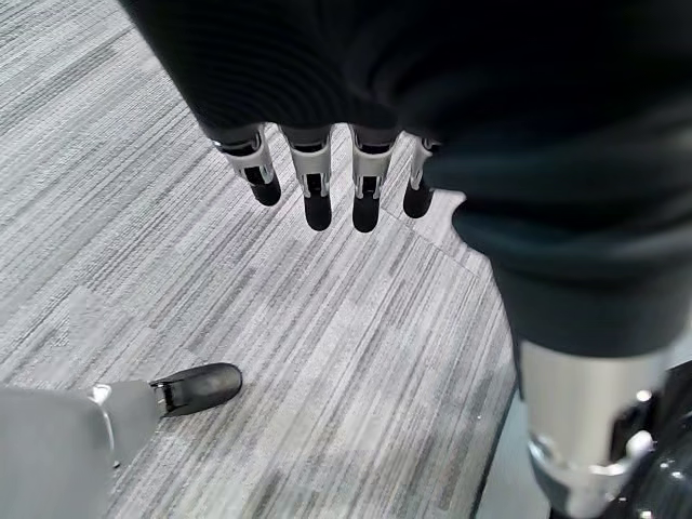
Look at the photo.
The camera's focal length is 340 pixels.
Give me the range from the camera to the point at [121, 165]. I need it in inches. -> 23.0
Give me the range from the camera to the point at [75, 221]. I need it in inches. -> 21.3
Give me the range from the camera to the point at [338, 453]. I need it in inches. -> 21.8
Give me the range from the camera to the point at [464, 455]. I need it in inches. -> 24.1
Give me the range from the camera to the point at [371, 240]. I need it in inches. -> 26.6
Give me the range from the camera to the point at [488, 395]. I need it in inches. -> 25.8
